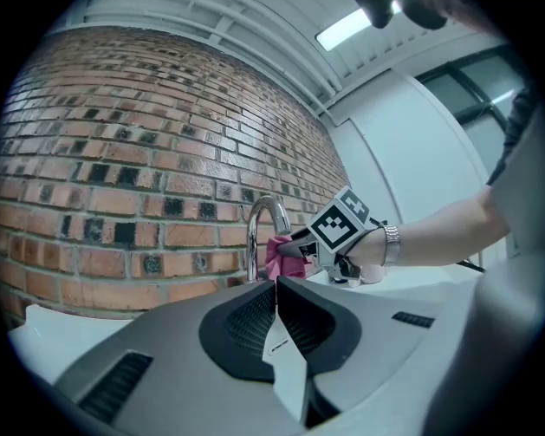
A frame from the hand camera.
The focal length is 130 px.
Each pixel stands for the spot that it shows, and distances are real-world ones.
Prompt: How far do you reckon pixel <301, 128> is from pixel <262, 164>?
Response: About 27.5 inches

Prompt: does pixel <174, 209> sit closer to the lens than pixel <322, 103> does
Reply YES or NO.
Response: YES

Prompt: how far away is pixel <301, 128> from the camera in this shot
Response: About 34.8 inches

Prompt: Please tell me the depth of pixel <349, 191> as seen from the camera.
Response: About 7.5 inches

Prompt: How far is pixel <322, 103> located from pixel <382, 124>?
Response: About 36.3 inches

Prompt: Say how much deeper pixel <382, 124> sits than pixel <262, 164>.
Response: About 21.3 inches

